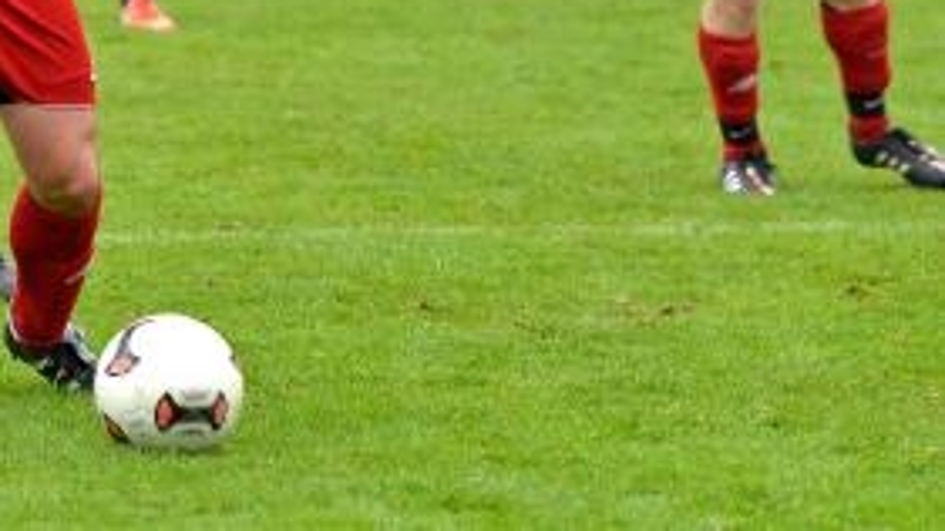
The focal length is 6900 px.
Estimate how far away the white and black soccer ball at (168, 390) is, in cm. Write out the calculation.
Edge pixels: (93, 381), (245, 381)
True span ≈ 27.1 cm
Apparent span = 245 - 93 = 152 px
Distance = focal length · true span / apparent span = 6900 · 27.1 / 152 = 1230.2 cm
